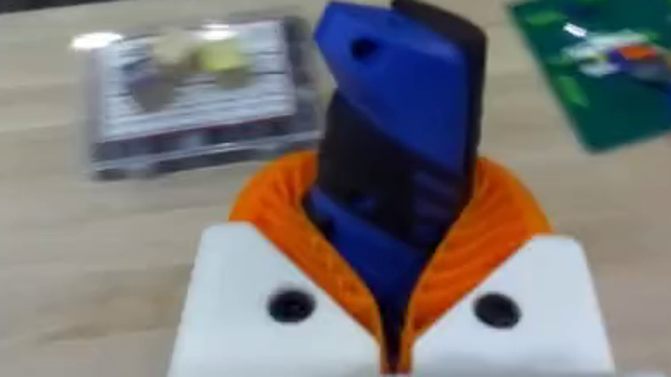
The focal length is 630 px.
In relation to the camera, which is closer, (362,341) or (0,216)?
(362,341)

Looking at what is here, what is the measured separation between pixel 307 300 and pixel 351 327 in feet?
0.042

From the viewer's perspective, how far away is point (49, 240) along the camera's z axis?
0.533m

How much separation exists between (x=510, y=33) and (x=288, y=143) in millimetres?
248

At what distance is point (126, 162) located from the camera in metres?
0.561

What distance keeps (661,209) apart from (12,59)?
614 mm

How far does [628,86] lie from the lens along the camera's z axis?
0.561m

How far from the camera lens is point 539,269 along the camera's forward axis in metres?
0.138

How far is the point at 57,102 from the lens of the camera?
1.975 feet

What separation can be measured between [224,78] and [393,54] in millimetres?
447

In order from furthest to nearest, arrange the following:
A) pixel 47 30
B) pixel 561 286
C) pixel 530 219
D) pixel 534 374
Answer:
pixel 47 30 → pixel 530 219 → pixel 561 286 → pixel 534 374

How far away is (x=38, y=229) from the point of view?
0.539m

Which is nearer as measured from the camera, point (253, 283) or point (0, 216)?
point (253, 283)

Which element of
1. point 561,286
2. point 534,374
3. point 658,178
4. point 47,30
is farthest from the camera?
point 47,30

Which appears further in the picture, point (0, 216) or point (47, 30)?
point (47, 30)

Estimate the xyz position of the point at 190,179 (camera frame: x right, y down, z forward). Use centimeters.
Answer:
(-12.4, -0.8, 55.0)

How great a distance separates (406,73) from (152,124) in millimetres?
452

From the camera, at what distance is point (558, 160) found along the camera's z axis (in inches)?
20.84

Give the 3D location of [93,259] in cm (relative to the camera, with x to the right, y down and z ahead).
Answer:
(-19.2, 5.5, 52.1)

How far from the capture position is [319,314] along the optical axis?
0.129 metres

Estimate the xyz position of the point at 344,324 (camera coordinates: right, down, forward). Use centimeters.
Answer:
(0.2, 2.6, 12.6)

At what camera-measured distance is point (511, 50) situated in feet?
1.943

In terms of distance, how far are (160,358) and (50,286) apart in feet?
0.367
